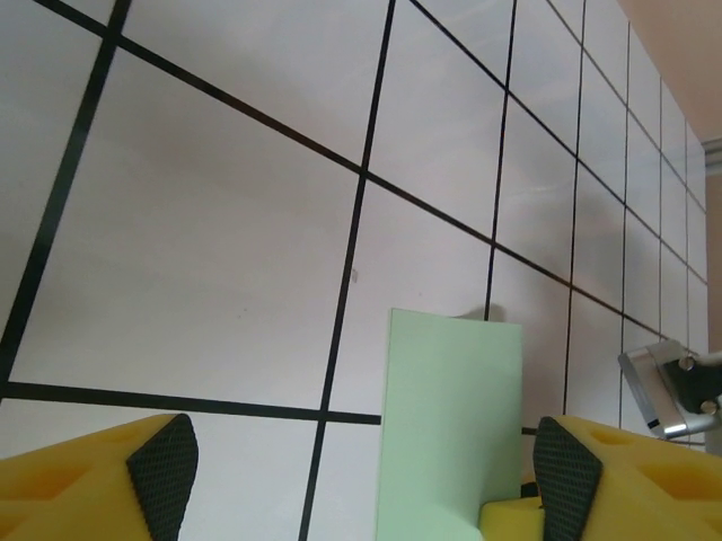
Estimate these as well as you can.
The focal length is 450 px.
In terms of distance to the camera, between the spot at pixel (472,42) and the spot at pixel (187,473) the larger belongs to the spot at pixel (472,42).
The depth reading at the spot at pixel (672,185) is 51.0 cm.
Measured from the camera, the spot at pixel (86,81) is 12.3 cm away.
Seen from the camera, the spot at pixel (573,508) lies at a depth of 7.8 cm.
